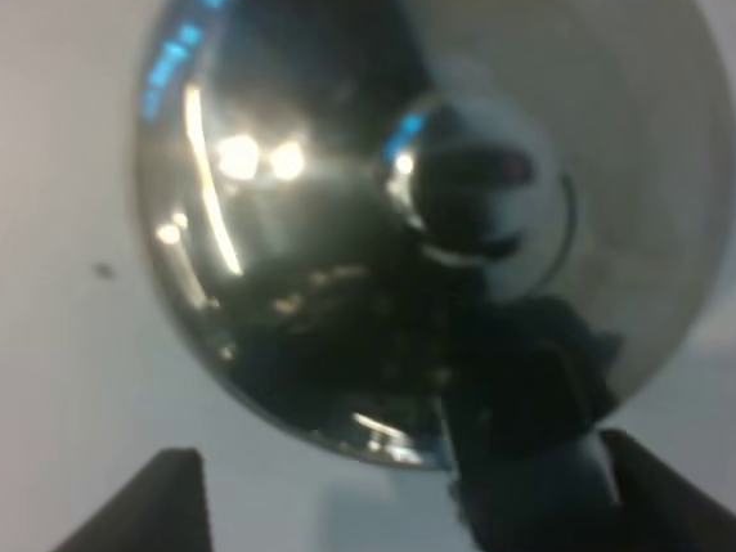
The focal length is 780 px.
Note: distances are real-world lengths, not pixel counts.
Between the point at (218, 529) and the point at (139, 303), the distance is 6.1 centimetres.
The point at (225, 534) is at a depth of 20.1 centimetres.
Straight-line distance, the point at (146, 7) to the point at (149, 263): 5.9 centimetres.
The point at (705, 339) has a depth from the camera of 20.3 centimetres.
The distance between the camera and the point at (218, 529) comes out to 20.0 centimetres.
